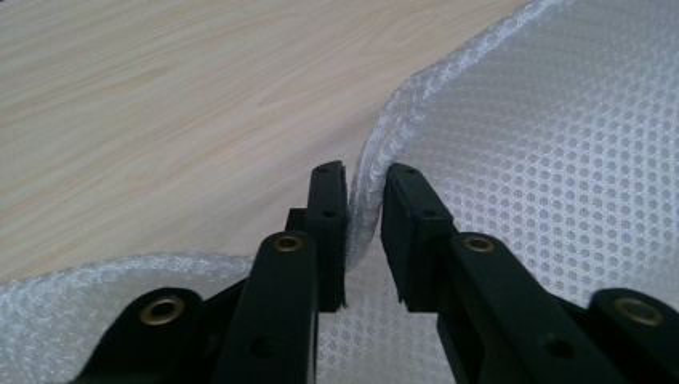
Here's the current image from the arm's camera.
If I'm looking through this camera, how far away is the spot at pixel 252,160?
196 mm
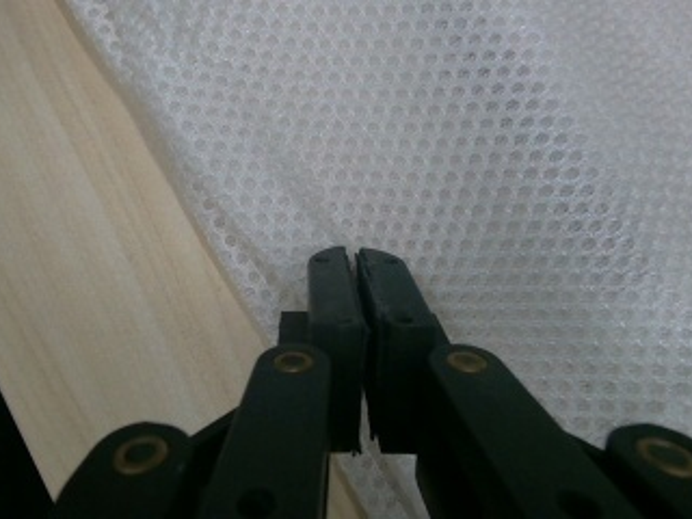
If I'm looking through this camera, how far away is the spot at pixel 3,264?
112 mm
